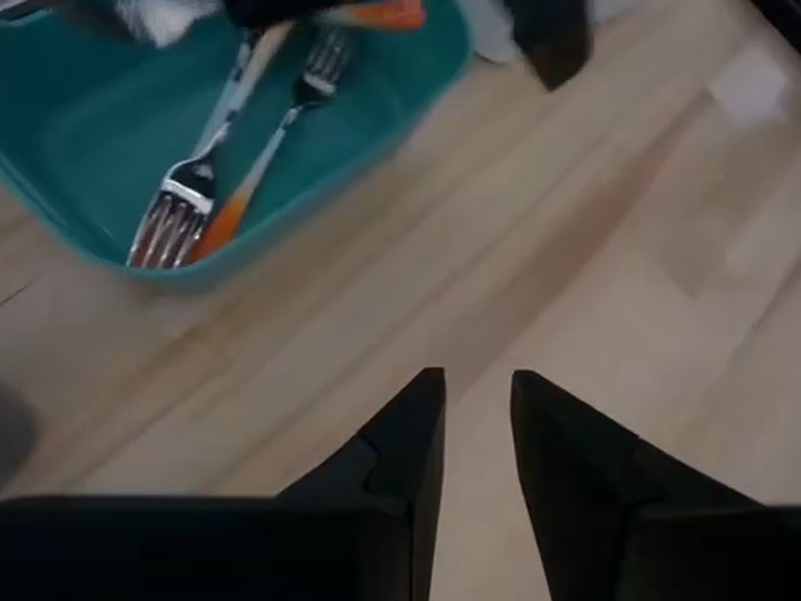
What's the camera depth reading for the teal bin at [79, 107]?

Around 267 millimeters.

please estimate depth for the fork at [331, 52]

Around 313 millimeters.

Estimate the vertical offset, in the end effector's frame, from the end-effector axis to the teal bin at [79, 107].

57 millimeters up.

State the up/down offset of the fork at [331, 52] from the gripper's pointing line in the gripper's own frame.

87 millimeters up.

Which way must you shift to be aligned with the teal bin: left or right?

Left.

